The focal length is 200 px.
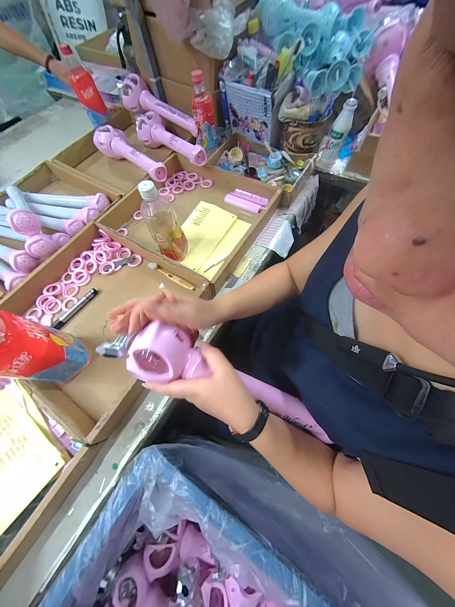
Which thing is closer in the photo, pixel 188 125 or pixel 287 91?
pixel 287 91

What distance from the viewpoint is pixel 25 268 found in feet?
1.530

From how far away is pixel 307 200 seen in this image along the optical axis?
0.596 m

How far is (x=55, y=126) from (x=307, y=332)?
3.922ft

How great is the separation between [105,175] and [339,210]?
3.066ft

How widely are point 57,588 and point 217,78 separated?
3.565ft

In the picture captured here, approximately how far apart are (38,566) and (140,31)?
1154mm

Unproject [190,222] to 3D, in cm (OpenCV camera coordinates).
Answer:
(-10.4, -22.5, 55.2)

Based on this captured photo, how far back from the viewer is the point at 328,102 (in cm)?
52.9

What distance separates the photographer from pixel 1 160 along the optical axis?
0.719 metres

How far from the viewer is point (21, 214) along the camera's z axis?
43.1cm

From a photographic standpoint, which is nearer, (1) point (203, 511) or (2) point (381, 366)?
(2) point (381, 366)

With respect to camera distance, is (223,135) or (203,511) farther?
(223,135)

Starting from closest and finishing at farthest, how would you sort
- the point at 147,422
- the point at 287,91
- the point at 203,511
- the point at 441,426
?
the point at 441,426 → the point at 203,511 → the point at 147,422 → the point at 287,91

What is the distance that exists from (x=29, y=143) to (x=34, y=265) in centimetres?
67.8

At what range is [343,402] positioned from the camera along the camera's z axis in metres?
0.208

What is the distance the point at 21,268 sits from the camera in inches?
18.17

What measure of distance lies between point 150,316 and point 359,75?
0.834 metres

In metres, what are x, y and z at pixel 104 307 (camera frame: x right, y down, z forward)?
(-0.291, 0.009, 0.468)

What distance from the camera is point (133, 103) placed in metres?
0.681

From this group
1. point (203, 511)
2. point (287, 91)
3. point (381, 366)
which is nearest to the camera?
point (381, 366)

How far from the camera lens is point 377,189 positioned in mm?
82

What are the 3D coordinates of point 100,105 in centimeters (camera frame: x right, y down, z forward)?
(-44.3, -68.8, 68.8)
